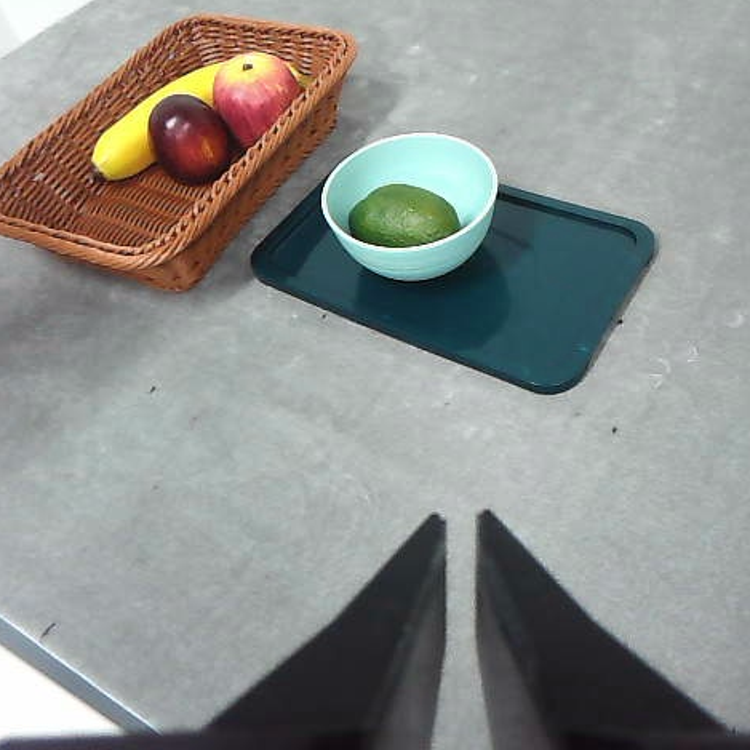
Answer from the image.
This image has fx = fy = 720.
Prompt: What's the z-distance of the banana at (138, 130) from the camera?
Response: Somewhere near 582 mm.

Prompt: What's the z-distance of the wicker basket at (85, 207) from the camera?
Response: Somewhere near 589 mm.

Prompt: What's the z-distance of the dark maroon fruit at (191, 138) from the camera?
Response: Somewhere near 559 mm.

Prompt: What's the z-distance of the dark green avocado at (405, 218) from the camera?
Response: Somewhere near 481 mm.

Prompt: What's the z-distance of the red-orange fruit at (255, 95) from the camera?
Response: Somewhere near 560 mm.

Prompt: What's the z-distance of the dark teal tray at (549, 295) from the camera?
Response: Somewhere near 494 mm.

